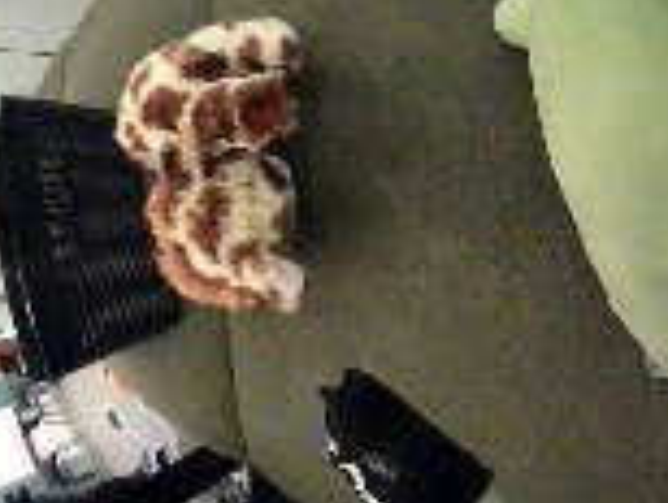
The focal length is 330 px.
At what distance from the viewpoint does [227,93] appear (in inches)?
5.16

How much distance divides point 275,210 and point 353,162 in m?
0.060

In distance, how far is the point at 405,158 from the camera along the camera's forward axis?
0.559 feet

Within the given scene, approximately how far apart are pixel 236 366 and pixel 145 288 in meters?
0.113

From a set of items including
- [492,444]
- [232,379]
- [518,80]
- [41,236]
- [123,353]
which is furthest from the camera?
[123,353]

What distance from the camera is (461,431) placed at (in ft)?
0.570

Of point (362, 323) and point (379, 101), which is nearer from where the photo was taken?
point (379, 101)

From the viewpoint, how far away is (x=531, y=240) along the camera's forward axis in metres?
0.142

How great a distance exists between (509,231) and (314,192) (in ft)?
0.380

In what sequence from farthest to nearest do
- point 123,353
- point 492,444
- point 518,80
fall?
point 123,353
point 492,444
point 518,80

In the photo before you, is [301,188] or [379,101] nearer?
[379,101]

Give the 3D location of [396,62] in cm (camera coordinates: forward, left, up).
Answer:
(16.3, -3.5, 10.3)

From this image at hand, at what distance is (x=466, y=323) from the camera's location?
0.165m

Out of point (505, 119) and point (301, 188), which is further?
point (301, 188)

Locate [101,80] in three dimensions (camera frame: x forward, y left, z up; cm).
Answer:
(37.9, 33.9, 25.6)

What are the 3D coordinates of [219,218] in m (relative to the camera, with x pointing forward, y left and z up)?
(0.146, 0.053, 0.015)

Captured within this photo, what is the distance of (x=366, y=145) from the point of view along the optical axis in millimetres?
181

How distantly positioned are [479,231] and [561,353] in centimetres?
7.5

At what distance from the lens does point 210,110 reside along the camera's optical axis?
135 mm

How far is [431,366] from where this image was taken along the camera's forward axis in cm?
17.9

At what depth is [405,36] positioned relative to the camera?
0.158 metres

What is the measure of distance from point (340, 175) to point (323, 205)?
0.073 ft

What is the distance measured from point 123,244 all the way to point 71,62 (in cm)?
53.7
